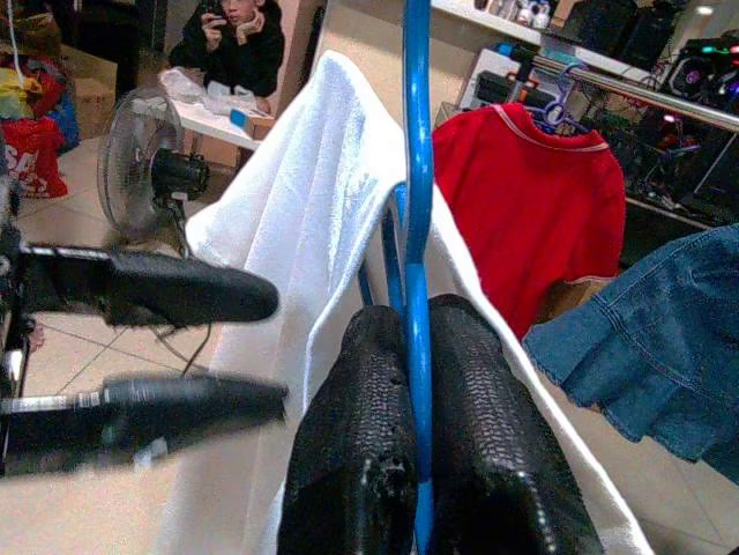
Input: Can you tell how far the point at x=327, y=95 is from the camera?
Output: 9.1 in
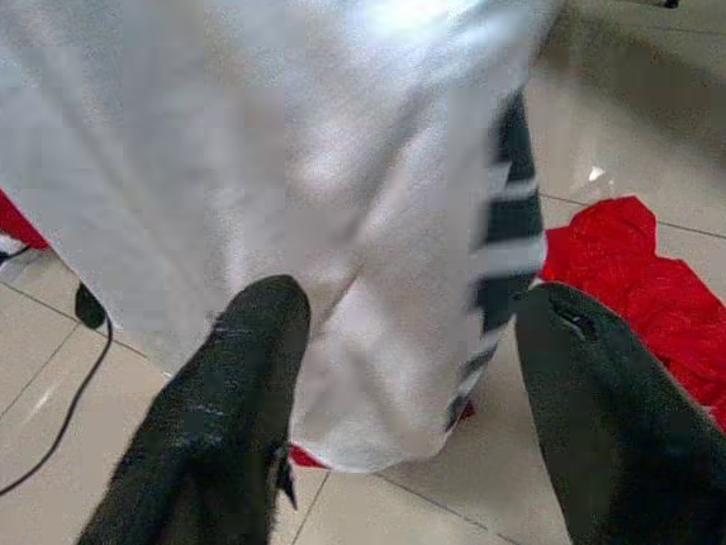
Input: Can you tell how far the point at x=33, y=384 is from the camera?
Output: 32.5 in
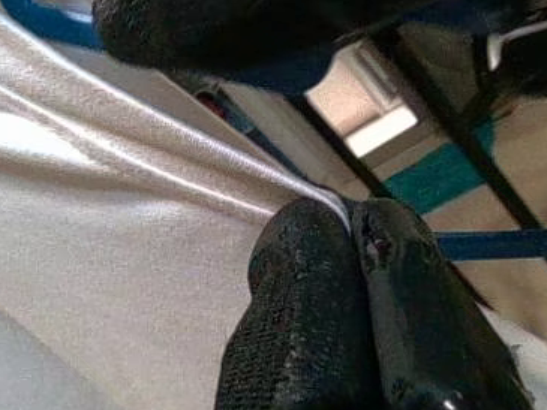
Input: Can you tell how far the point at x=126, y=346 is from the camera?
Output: 5.4 in
